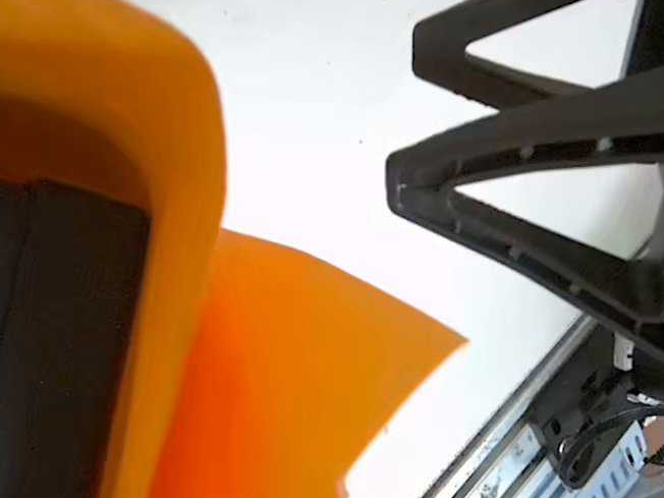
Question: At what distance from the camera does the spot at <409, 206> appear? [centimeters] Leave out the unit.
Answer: 17.3

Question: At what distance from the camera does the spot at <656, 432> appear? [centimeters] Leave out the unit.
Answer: 47.4

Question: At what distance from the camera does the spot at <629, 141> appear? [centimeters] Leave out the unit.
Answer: 14.3

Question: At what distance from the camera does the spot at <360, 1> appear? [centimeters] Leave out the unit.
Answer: 32.6

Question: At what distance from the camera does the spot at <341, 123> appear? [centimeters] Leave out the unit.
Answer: 32.8

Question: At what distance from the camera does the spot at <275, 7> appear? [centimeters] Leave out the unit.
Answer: 30.6

